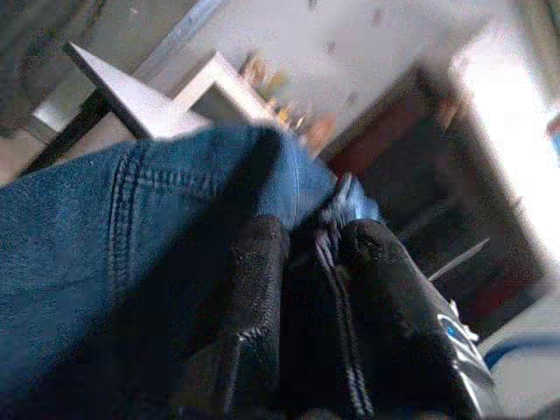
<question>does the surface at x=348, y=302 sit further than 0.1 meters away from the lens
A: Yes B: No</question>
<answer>B</answer>
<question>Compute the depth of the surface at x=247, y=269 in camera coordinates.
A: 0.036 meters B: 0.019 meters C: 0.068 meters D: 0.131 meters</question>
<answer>C</answer>
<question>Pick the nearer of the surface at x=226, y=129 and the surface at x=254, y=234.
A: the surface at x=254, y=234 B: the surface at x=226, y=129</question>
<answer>A</answer>
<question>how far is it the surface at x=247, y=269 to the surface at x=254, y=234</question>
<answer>0.013 meters</answer>
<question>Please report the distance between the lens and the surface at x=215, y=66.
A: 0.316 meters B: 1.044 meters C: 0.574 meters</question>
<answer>B</answer>
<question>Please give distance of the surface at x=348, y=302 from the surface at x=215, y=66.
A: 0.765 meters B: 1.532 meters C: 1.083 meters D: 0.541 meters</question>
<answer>C</answer>
